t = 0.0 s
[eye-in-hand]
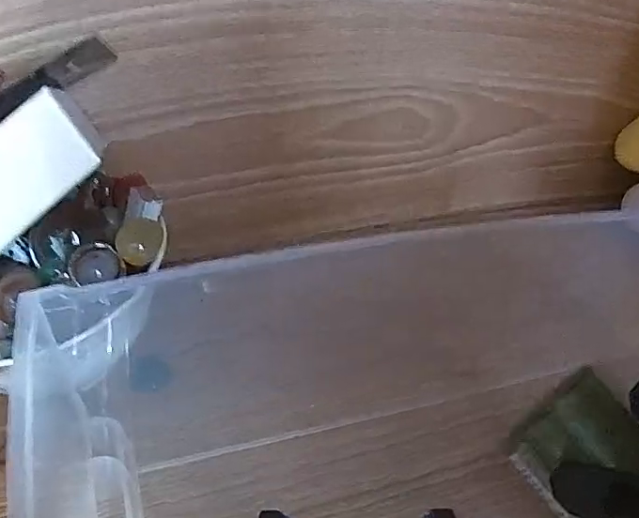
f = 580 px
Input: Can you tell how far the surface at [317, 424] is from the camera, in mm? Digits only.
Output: 210
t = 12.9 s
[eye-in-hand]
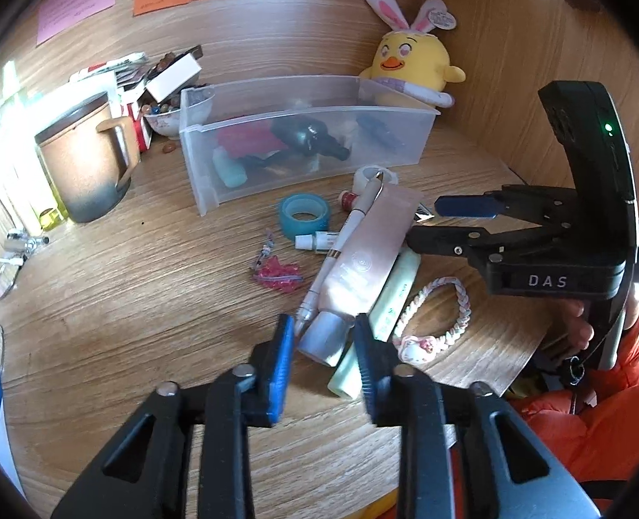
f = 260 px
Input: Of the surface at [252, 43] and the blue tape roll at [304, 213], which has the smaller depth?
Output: blue tape roll at [304, 213]
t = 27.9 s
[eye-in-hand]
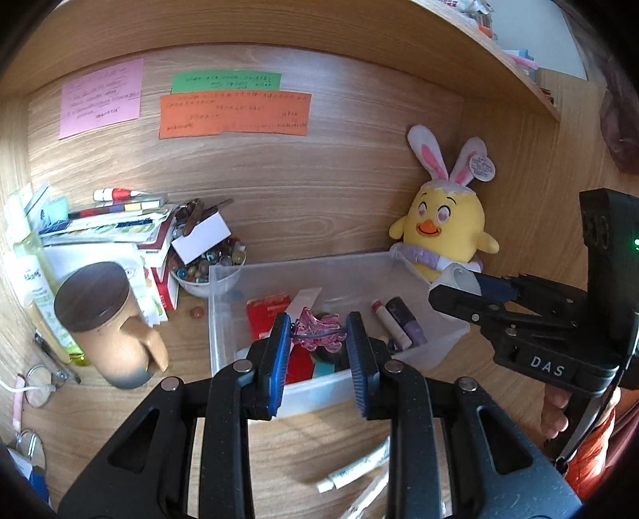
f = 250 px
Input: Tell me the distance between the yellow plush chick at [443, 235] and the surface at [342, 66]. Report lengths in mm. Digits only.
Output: 300
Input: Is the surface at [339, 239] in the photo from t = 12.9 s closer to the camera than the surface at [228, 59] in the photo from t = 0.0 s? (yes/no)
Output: Yes.
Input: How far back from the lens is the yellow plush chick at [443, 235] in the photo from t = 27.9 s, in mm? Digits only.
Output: 349
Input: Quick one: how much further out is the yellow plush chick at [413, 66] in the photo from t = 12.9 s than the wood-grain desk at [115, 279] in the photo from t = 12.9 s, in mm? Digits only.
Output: 154
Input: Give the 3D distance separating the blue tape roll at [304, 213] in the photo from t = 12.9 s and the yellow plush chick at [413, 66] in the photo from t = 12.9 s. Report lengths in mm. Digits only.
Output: 331
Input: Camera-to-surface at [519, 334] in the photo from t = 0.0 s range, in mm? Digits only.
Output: 228
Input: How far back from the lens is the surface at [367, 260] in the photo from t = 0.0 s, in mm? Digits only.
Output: 182
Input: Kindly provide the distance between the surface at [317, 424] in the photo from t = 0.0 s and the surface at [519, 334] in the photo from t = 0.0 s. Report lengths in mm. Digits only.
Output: 92
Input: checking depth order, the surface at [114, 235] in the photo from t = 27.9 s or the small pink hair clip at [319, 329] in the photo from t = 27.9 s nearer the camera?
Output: small pink hair clip at [319, 329] in the photo from t = 27.9 s
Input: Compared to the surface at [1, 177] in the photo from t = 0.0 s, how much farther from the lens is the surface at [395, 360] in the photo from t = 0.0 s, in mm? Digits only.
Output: 46
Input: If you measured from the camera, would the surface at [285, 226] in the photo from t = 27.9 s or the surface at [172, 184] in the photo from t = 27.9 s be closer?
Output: surface at [172, 184] in the photo from t = 27.9 s
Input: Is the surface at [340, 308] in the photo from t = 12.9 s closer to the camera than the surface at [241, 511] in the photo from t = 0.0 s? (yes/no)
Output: Yes.
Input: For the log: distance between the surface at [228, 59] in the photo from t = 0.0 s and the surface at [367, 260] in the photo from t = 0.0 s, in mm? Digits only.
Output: 125
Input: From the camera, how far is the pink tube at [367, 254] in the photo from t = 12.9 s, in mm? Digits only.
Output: 150
